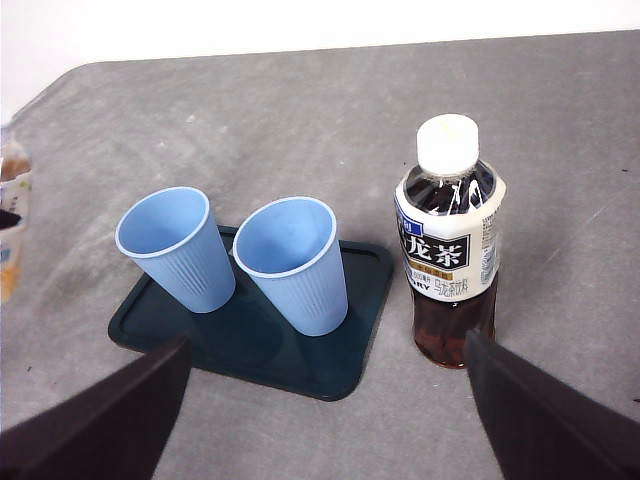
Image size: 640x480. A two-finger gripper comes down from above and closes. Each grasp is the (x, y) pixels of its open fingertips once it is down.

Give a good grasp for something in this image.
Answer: [[242, 280], [345, 235]]

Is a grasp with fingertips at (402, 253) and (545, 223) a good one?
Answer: No

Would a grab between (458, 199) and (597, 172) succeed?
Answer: No

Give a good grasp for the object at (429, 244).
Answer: [[389, 202], [519, 173]]

